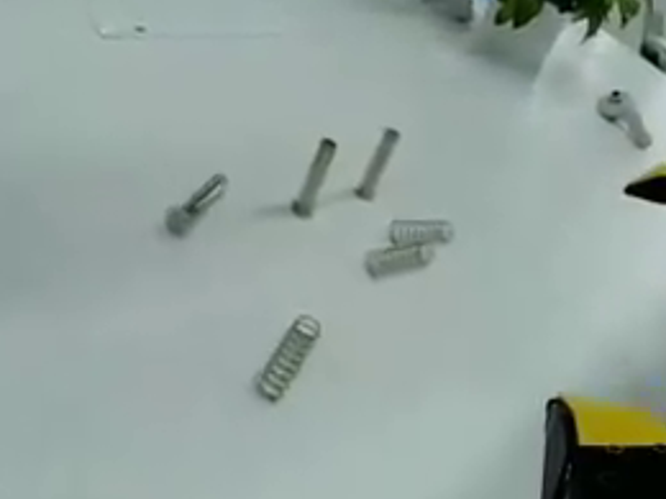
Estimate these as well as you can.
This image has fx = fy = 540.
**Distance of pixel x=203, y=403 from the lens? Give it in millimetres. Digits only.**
248

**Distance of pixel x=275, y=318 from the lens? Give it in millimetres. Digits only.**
302

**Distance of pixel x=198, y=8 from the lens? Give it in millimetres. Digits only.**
595

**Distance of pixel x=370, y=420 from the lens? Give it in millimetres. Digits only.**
275

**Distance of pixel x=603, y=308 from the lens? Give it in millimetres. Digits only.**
423

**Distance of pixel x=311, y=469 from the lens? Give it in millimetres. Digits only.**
243

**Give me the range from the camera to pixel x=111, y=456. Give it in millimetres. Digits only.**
211

